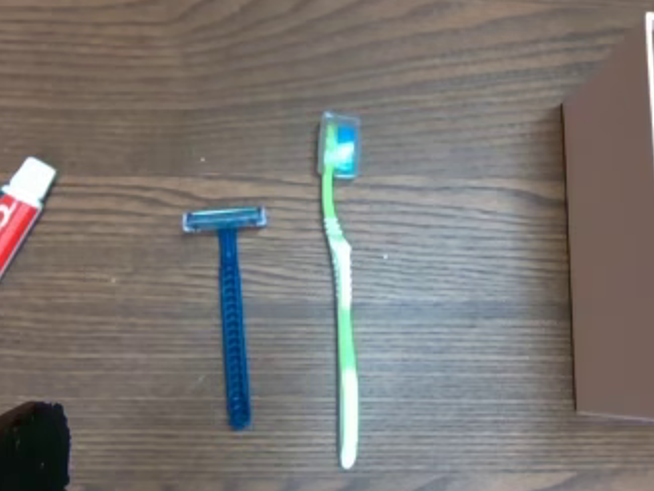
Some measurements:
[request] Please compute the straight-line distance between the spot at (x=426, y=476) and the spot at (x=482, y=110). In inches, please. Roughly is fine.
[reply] 8
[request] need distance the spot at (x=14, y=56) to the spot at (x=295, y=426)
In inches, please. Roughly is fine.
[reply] 10
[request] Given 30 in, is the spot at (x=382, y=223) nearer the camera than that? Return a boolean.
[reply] True
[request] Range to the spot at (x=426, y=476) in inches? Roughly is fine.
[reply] 13
